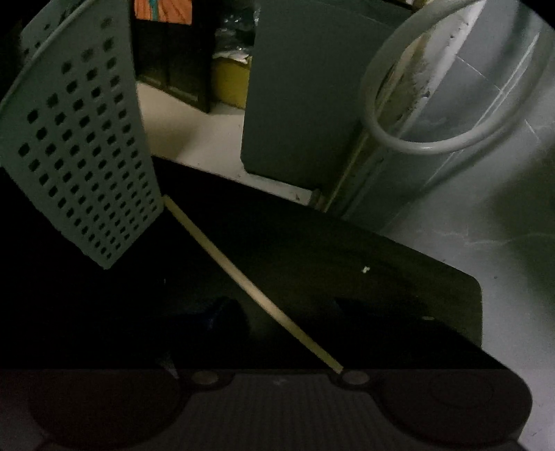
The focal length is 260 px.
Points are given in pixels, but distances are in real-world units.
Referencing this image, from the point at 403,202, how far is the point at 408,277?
34.0cm

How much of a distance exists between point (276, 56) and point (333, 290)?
759mm

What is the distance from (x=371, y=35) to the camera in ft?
1.681

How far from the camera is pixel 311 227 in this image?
0.699ft

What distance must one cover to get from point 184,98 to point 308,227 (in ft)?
4.792

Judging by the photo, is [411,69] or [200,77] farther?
[200,77]

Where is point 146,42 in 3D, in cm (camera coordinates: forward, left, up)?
(103.8, 78.9, 115.9)

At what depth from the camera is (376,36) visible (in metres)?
0.509

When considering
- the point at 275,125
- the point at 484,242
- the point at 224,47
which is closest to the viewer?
the point at 484,242

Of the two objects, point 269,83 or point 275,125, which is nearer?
point 269,83

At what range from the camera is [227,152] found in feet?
3.793

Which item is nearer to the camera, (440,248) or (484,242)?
(484,242)

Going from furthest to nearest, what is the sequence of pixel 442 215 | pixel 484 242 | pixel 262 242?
pixel 442 215, pixel 484 242, pixel 262 242

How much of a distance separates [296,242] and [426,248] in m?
0.288

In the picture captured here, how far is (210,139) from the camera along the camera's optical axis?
1.183 meters

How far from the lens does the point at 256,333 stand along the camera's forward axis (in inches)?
6.51

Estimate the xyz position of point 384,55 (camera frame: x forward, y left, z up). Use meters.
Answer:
(0.180, -0.097, 0.170)

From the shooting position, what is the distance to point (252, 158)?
3.387 ft

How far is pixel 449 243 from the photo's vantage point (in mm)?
317

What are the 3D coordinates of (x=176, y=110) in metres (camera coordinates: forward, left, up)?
(1.258, 0.595, 0.730)

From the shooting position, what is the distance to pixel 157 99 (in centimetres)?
129.1

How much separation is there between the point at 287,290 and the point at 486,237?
257 mm

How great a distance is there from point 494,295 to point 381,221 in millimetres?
384
